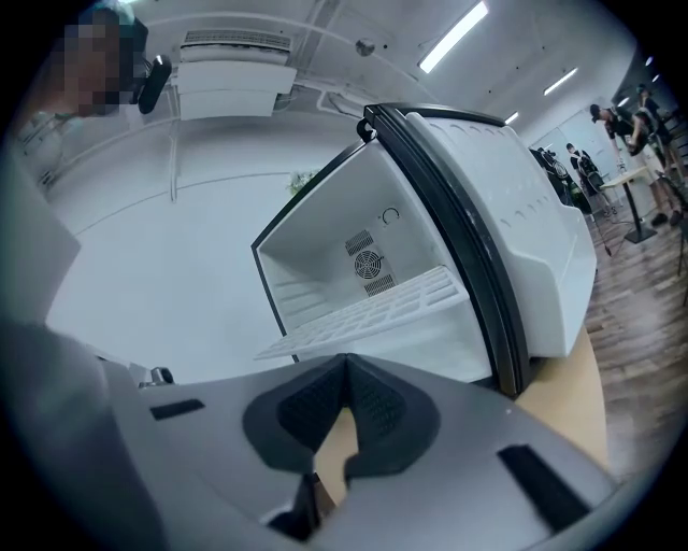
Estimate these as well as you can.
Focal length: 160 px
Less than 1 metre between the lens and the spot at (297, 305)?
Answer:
Yes
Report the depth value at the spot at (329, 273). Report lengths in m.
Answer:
About 0.544 metres
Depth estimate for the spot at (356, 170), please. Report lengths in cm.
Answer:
About 27.6 centimetres
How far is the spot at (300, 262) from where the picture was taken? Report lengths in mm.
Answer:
About 511 millimetres
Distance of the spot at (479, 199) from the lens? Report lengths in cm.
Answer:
About 14.0 centimetres
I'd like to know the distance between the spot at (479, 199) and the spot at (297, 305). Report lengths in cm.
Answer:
About 44.3 centimetres
